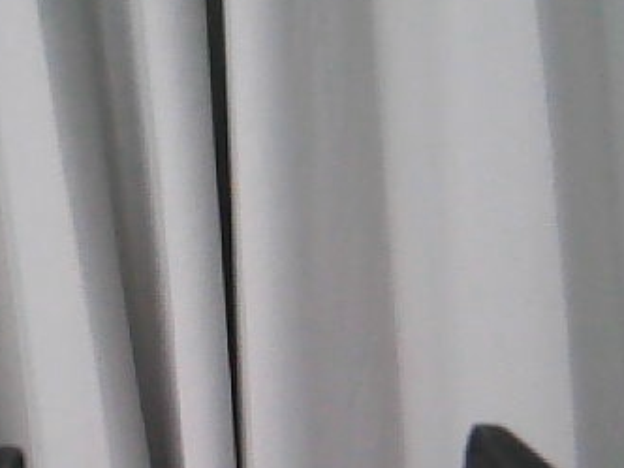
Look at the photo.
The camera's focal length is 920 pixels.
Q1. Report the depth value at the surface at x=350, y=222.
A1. approximately 66.6 cm

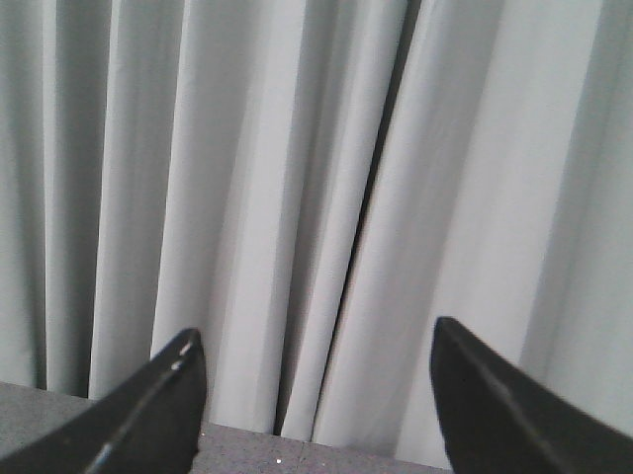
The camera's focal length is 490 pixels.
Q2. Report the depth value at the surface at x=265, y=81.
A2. approximately 60.2 cm

